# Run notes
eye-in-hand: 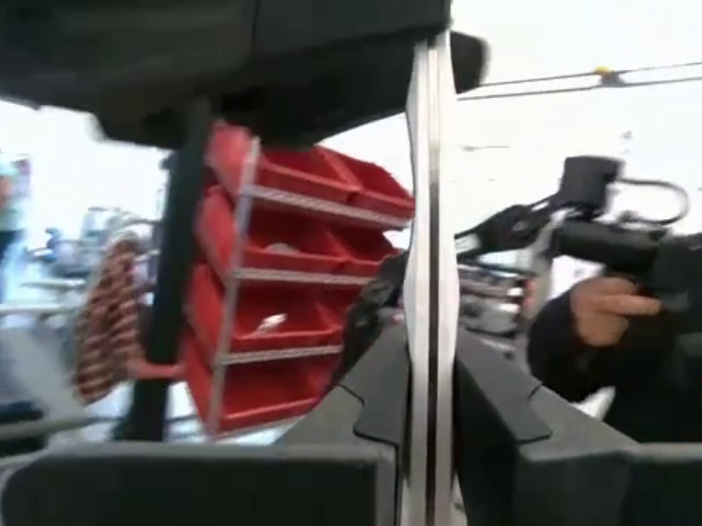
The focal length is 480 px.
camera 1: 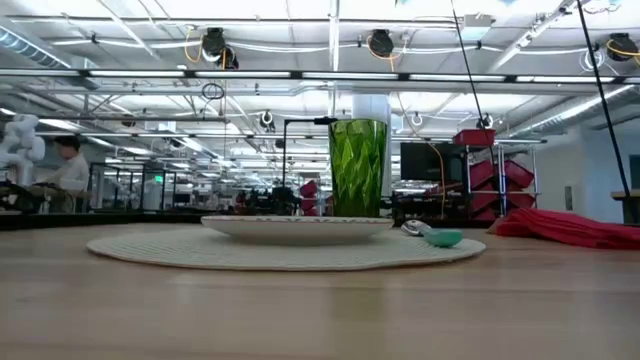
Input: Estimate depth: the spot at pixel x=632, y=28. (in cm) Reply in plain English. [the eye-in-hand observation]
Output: Roughly 303 cm.
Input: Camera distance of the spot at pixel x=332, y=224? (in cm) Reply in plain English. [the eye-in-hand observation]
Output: About 96 cm.
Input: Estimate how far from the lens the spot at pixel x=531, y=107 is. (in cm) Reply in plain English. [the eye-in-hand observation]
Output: The depth is 330 cm.
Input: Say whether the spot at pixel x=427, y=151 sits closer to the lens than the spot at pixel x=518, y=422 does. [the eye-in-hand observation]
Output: No
